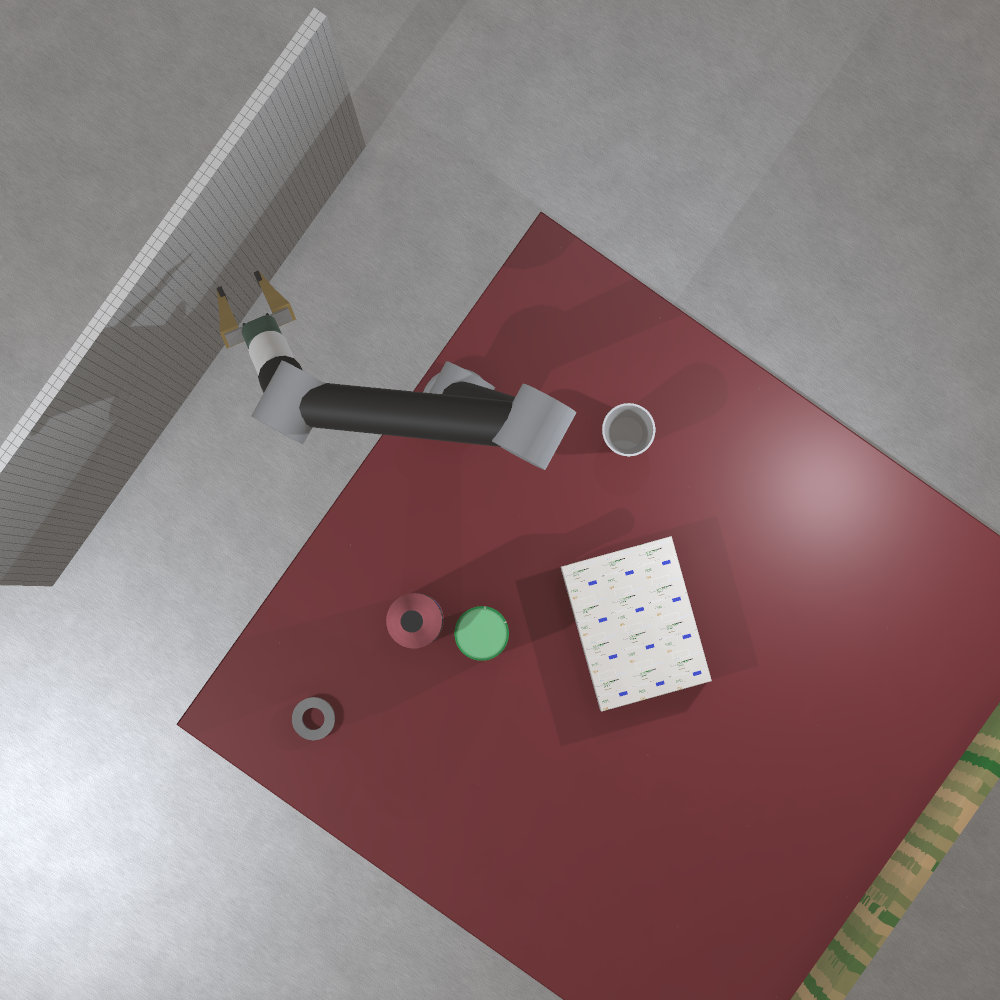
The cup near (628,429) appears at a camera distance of 15.8 ft.
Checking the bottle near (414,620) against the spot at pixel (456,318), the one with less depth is the bottle near (414,620).
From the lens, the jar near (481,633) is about 15.3 ft away.
